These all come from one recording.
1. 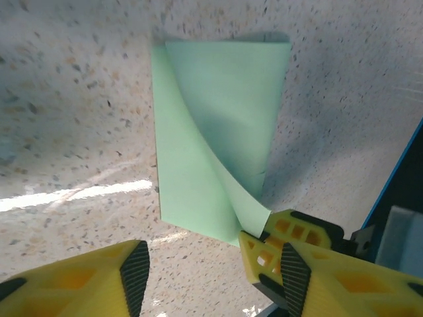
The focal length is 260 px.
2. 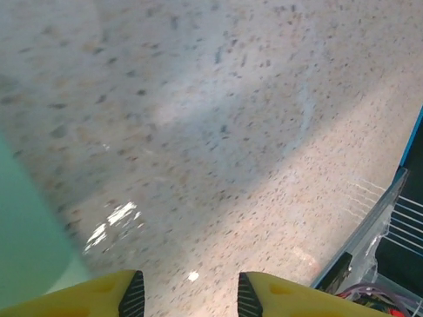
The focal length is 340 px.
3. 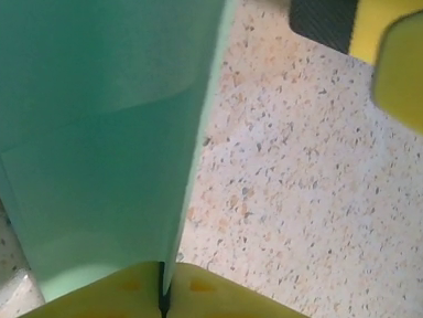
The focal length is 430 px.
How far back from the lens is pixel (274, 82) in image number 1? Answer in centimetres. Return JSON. {"estimate_cm": 17.0}
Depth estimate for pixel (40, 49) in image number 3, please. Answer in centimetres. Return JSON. {"estimate_cm": 8.8}
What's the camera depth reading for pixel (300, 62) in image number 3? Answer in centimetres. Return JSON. {"estimate_cm": 15.9}
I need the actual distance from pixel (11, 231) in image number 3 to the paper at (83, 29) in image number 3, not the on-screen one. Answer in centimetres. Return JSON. {"estimate_cm": 4.9}
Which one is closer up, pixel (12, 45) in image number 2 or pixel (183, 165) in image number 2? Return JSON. {"estimate": "pixel (12, 45) in image number 2"}
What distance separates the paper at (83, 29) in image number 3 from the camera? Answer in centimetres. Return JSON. {"estimate_cm": 9.4}
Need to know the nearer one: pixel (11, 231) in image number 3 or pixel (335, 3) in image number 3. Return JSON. {"estimate": "pixel (11, 231) in image number 3"}
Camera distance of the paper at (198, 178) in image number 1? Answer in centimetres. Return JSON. {"estimate_cm": 16.4}
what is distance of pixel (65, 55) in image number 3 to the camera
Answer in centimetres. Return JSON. {"estimate_cm": 9.2}
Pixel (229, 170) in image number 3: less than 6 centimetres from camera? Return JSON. {"estimate": false}
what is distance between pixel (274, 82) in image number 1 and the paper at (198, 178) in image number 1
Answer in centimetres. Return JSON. {"estimate_cm": 8.1}
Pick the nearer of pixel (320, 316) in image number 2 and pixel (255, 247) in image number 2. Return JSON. {"estimate": "pixel (320, 316) in image number 2"}
